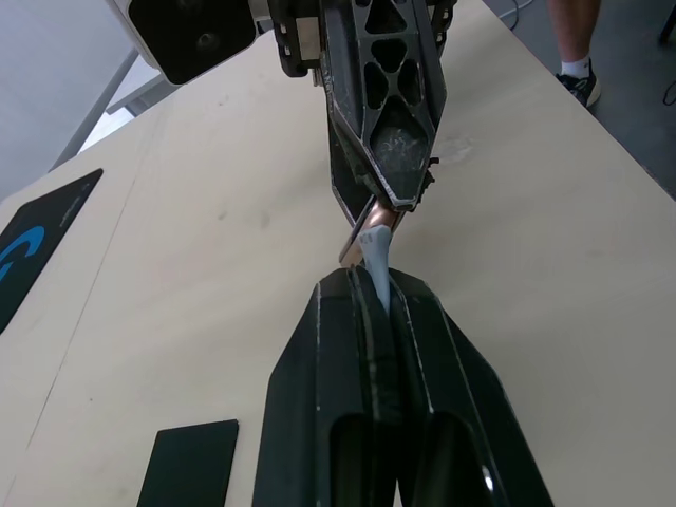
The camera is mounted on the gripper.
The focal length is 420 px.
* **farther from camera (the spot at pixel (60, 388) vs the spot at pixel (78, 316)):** The spot at pixel (78, 316).
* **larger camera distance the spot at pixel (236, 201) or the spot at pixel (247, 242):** The spot at pixel (236, 201).
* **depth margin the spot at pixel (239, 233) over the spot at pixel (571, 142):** 10.6 centimeters.
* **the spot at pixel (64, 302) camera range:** 40.3 centimeters.
